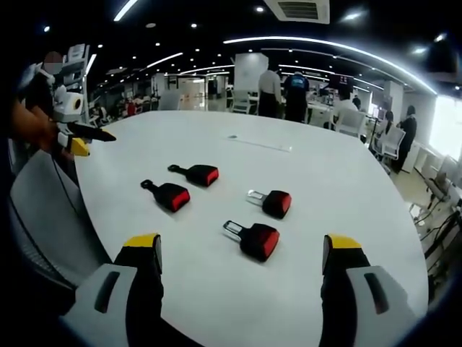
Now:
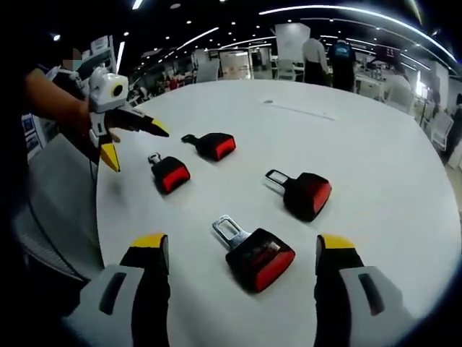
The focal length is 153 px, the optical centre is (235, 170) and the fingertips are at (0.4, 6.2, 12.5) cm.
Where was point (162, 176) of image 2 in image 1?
[170, 198]
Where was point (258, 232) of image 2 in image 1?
[255, 225]
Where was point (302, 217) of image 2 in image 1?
[276, 217]
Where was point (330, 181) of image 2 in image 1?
[290, 194]
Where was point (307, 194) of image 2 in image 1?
[278, 202]
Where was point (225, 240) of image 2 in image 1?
[234, 233]
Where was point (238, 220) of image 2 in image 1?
[237, 223]
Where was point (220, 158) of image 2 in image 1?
[209, 184]
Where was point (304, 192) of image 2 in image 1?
[275, 202]
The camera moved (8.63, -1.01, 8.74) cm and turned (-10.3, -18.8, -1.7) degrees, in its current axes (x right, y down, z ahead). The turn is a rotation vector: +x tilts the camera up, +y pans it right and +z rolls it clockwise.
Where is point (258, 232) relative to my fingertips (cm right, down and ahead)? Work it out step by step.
In image 1: (255, 225)
Lens distortion: small
Without the rotation = (255, 225) rotated by (10.3, 18.8, 1.7) degrees = (307, 201)
Parallax in x = 307 − 258 = 49 px
Pixels from centre = 307 − 235 = 72 px
Depth = (focal length × move right − pixels from centre × move ahead) / parallax = (153 × 8.63 − 72 × 8.74) / 49 = (1320.39 − 629.28) / 49 = 691.11 / 49 = 14.1 cm
Right of the camera ≈ 2.2 cm
Down from the camera ≈ 6.1 cm
Offset = (right, down, depth) − fingertips = (2.2, 6.1, 14.1) − (0.4, 6.2, 12.5) = (1.8, -0.1, 1.6) cm
Between the fingers? no
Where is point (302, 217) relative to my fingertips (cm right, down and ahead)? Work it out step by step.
In image 1: (276, 217)
Lens distortion: too large to triangulate
Estimated depth ≈ 16.6 cm
Right of the camera ≈ 8.1 cm
Down from the camera ≈ 5.8 cm
Offset = (right, down, depth) − fingertips = (8.1, 5.8, 16.6) − (0.4, 6.2, 12.5) = (7.7, -0.4, 4.1) cm
Between the fingers? no
